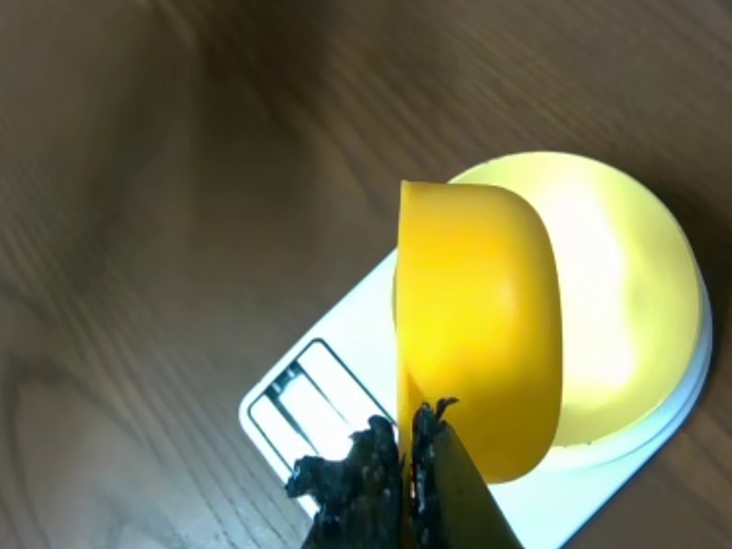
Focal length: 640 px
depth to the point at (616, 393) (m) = 0.26
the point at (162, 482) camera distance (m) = 0.35
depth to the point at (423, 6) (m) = 0.40
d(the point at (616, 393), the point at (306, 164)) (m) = 0.22
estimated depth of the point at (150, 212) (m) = 0.40
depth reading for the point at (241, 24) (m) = 0.43
